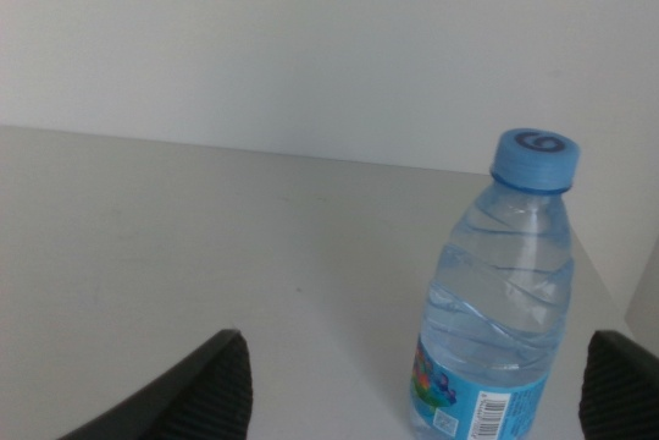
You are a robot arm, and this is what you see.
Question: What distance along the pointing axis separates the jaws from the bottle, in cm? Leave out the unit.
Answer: 11.1

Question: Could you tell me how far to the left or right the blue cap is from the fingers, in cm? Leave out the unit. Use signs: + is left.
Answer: -4.7

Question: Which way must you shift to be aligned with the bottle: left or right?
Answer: right

